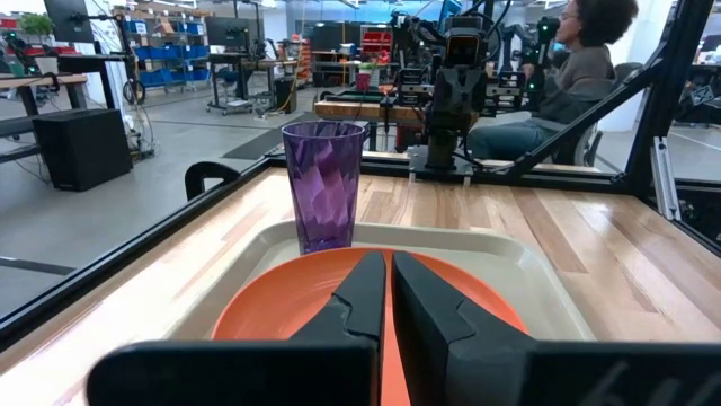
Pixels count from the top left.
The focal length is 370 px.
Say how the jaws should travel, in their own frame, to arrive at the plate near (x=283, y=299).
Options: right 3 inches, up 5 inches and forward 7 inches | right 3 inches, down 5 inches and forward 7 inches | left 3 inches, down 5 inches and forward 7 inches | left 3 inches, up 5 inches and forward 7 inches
left 3 inches, down 5 inches and forward 7 inches
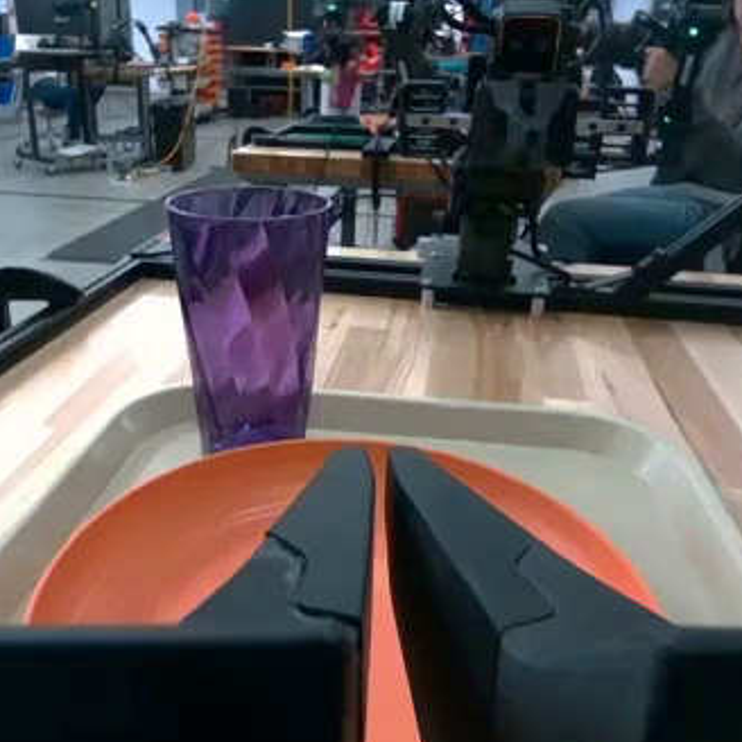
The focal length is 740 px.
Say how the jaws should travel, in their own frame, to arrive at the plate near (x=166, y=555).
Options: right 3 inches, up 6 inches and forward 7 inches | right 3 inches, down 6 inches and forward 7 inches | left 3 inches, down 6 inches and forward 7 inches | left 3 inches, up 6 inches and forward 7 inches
left 3 inches, down 6 inches and forward 7 inches
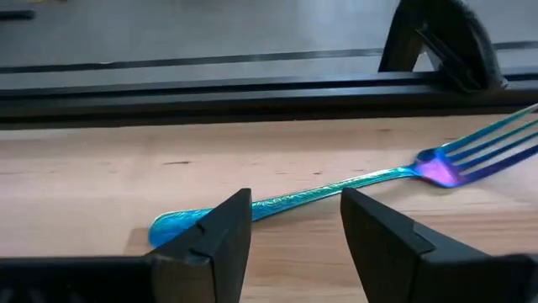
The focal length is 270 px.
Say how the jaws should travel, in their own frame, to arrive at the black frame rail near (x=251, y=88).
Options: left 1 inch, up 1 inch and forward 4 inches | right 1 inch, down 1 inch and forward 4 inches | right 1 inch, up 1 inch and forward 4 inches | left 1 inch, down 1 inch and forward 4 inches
left 1 inch, up 1 inch and forward 4 inches
